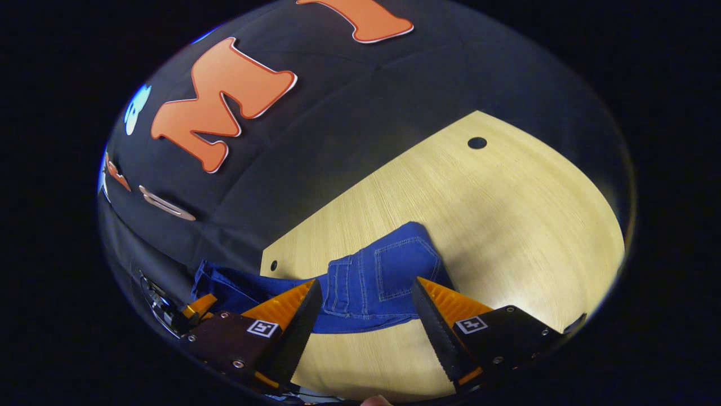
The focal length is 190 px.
**Question:** From this vantage point, how far off is the table at pixel (507, 214)? Answer in centimeters. No need to be exact.
**Answer:** 25

**Question:** Does the surface at (309, 239) or the surface at (365, 308) sit farther from the camera?
**Answer:** surface at (309, 239)

**Question:** What distance is the surface at (489, 162) from the camera at? Answer in centimeters. No need to be exact.
**Answer:** 34

**Question:** What distance is the surface at (286, 145) from the camera at? Answer in centimeters. No need to be exact.
**Answer:** 39

**Question:** Estimate how far from the lens the surface at (284, 97) is. Answer in centimeters. No need to be exact.
**Answer:** 28

**Question:** I'd like to know the distance between the table at pixel (507, 214) and the surface at (255, 163). Answer in centimeters. No need to be exact.
**Answer:** 58

